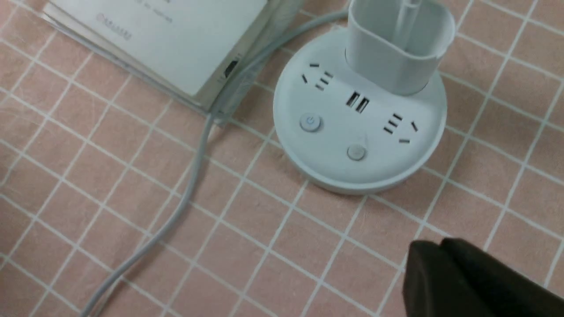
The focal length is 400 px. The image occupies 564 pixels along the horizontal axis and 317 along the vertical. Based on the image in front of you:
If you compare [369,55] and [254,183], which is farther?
[254,183]

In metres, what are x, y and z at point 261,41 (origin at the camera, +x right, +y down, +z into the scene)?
(-0.026, -0.111, 0.357)

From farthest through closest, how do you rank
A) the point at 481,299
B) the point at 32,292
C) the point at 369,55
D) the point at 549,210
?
the point at 32,292 → the point at 549,210 → the point at 369,55 → the point at 481,299

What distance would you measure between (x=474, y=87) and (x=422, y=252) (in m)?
0.283

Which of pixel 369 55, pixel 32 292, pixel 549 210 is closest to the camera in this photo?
pixel 369 55

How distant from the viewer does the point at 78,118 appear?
0.368m

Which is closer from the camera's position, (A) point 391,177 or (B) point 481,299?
(B) point 481,299

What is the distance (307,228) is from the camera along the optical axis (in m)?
0.325

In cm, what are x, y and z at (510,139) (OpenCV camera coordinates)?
(17.8, -2.2, 32.6)

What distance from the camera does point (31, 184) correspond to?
0.358 metres

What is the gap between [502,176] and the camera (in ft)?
1.048

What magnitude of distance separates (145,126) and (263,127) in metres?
0.107

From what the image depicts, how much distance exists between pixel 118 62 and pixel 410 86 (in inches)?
10.35

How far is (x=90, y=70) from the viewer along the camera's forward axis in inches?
14.93

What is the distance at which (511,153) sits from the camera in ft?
1.060

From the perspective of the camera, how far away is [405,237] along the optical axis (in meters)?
0.316

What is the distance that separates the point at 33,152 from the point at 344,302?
304 mm

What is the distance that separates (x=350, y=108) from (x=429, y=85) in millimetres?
63

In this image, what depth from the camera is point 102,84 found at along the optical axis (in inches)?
14.72

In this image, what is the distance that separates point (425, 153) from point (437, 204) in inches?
1.83

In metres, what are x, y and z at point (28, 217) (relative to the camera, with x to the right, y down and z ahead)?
(-0.228, 0.045, 0.351)

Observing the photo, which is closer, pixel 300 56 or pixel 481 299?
pixel 481 299

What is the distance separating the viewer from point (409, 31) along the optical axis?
281 millimetres
